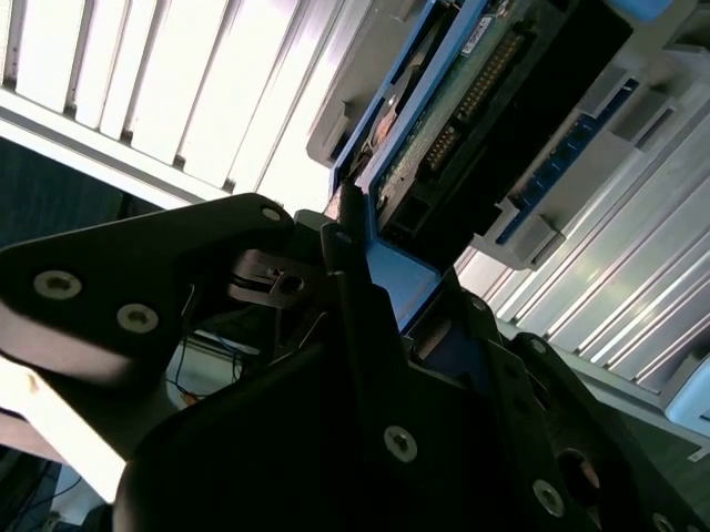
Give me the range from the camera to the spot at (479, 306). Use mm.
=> 127 mm
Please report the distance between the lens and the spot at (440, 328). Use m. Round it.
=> 0.13 m
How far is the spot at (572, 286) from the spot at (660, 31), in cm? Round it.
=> 20 cm
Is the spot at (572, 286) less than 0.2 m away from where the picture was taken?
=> nope
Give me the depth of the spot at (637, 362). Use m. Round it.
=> 0.43 m
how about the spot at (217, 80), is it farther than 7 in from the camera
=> yep
